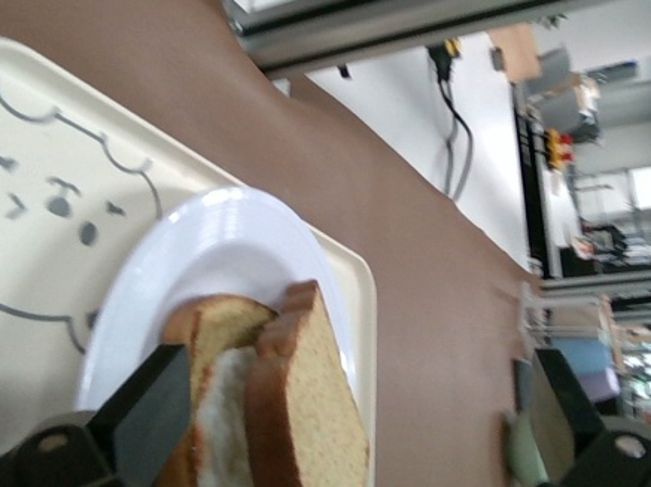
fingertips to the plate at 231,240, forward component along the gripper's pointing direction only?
About 15.2 centimetres.

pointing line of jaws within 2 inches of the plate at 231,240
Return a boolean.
False

